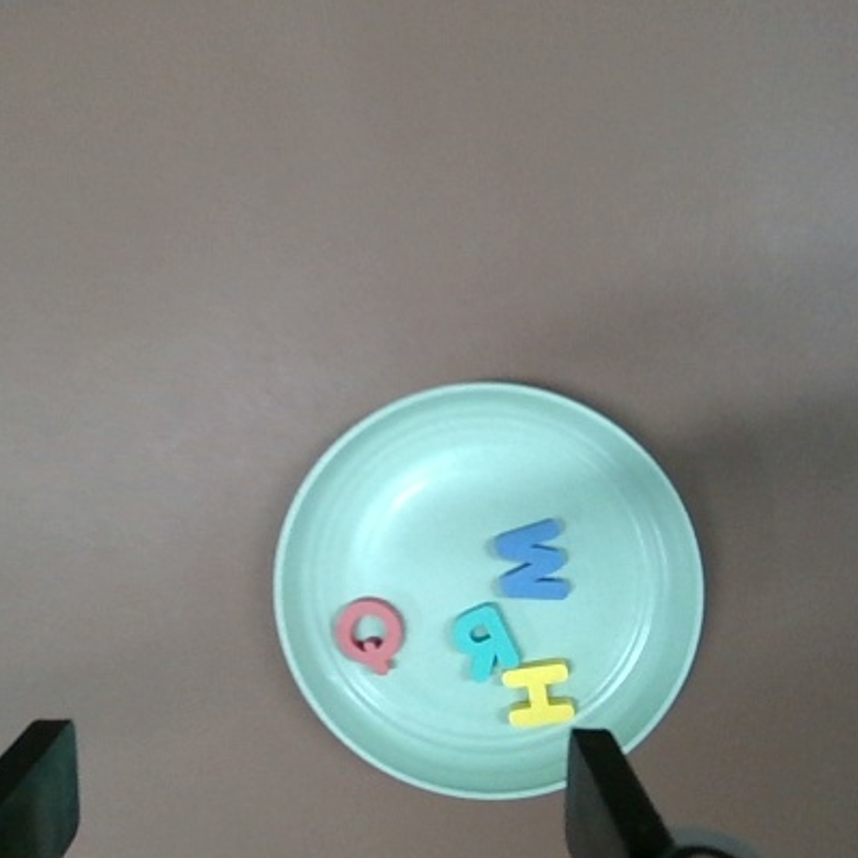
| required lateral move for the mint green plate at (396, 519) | Right |
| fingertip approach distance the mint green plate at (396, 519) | 10 in |
